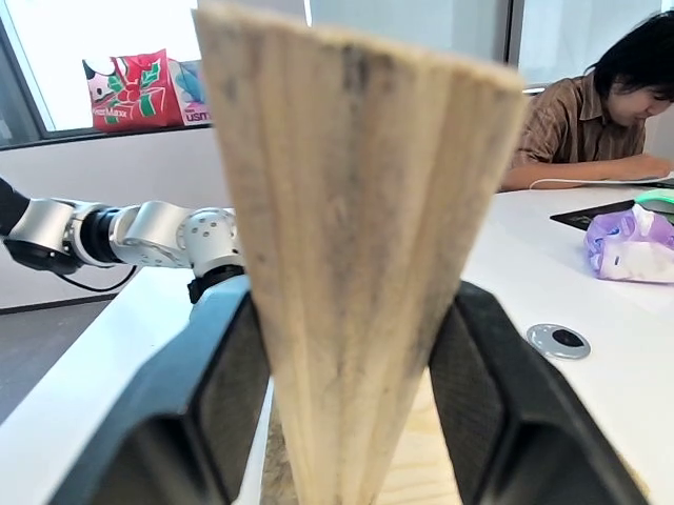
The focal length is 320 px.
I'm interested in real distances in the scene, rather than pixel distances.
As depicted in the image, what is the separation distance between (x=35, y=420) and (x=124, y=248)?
182 millimetres

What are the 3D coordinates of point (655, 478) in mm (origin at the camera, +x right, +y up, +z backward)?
(211, -141, -206)

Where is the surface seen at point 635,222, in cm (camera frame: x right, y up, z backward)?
(38.5, 6.0, -41.6)

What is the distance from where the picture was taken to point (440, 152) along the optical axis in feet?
0.195

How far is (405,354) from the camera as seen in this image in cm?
7.5

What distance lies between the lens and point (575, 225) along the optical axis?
581 millimetres

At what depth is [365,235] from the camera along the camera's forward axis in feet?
0.206

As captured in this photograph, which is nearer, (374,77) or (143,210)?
(374,77)

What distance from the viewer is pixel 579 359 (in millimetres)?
305

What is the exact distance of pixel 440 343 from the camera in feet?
0.238

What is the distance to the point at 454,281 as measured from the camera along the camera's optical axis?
0.225 ft

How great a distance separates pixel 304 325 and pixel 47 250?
37.0 centimetres

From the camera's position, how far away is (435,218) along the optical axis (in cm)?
6.4

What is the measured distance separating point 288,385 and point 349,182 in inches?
2.14

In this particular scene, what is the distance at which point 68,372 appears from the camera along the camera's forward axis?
0.355 m

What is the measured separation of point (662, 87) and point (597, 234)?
656mm

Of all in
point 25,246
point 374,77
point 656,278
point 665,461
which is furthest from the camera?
point 656,278

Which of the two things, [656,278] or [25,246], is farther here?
[656,278]

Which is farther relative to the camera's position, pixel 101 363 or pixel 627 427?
pixel 101 363

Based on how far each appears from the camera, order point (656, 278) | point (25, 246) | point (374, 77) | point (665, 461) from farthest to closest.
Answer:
point (656, 278), point (25, 246), point (665, 461), point (374, 77)

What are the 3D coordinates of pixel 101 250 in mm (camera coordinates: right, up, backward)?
(-247, 18, -329)

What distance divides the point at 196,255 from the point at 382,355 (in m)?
0.279
